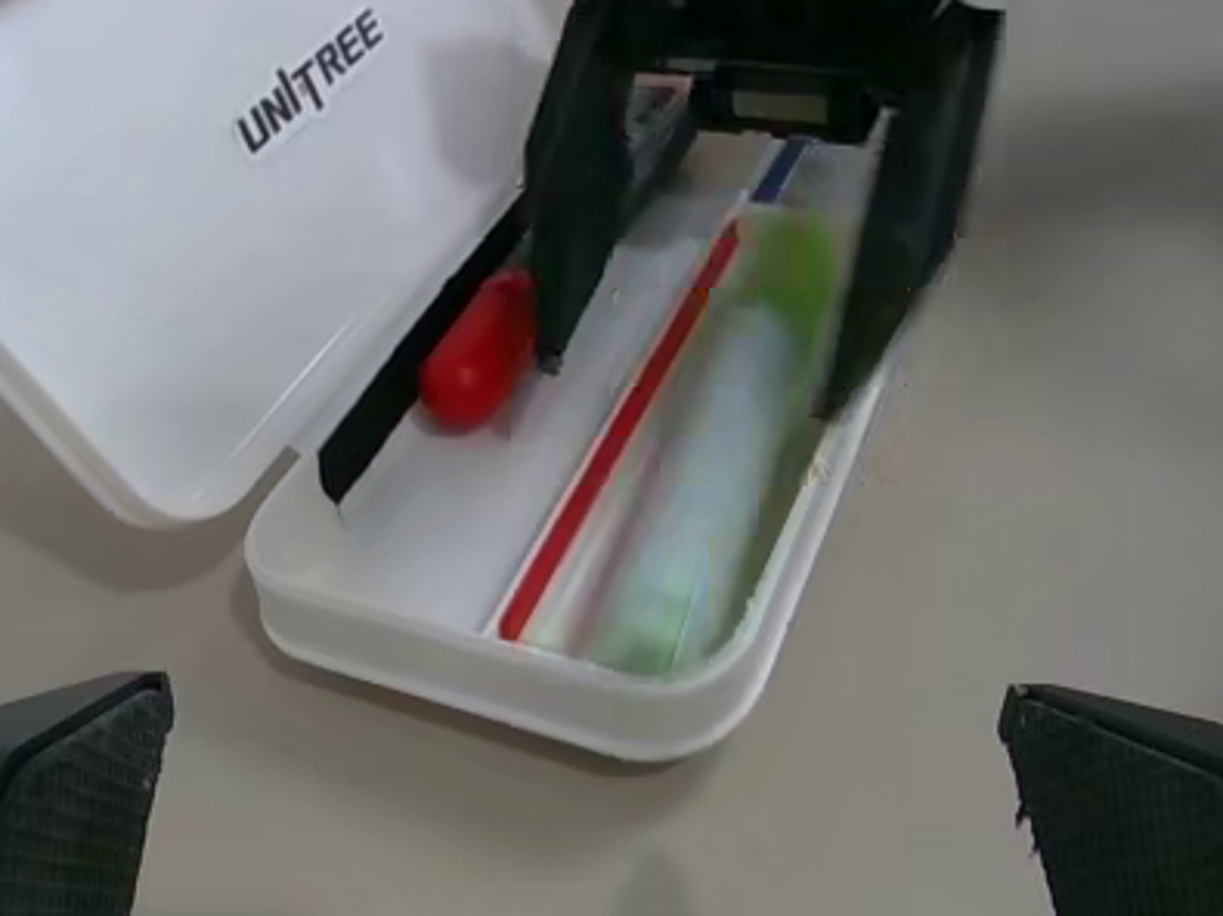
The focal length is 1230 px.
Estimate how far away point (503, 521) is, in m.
0.224
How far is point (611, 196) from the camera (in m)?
0.242
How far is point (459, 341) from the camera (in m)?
0.235
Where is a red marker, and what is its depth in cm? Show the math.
Pixel: (487, 354)
Endpoints: (453, 324), (522, 377)
Size in the image = √((522 - 453)² + (377 - 324)²) = 87 px
Real size ≈ 1.7 cm
Distance = focal length × real size / size in the image = 1230 × 1.7 / 87 = 24.0 cm
